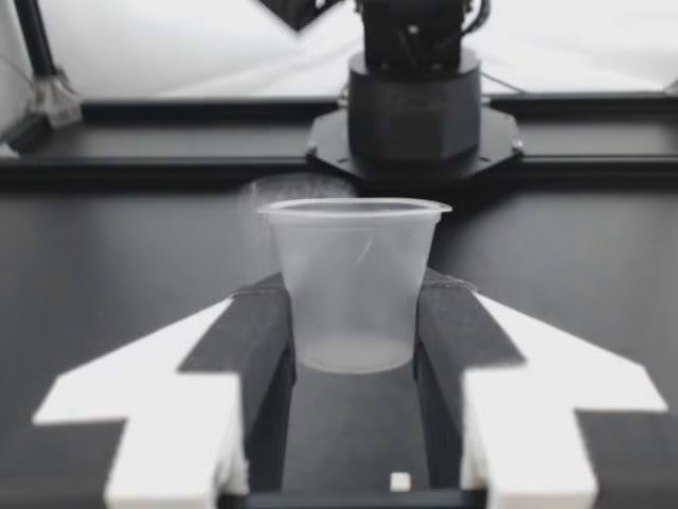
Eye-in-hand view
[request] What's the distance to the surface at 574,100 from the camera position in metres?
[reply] 0.733
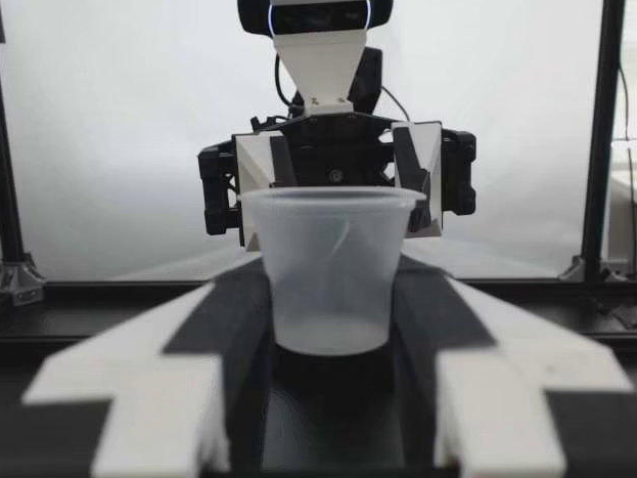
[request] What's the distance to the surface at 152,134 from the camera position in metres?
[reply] 0.894
